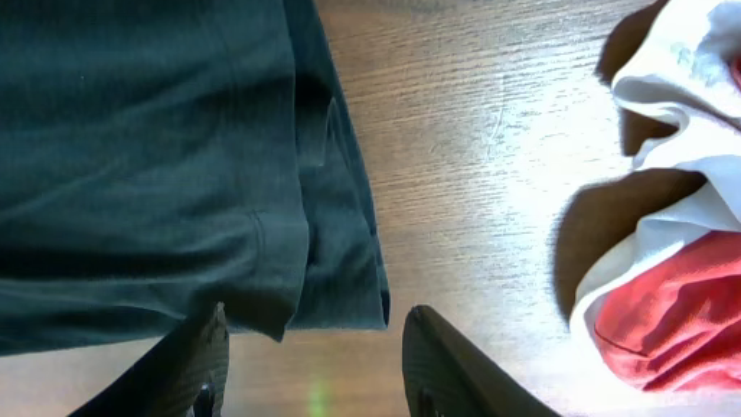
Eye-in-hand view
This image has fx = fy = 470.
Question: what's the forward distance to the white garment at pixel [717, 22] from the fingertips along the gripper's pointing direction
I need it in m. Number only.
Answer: 0.083

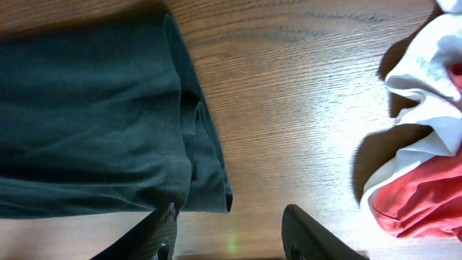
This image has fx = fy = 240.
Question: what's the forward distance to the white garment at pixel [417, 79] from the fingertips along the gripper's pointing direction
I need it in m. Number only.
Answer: 0.079

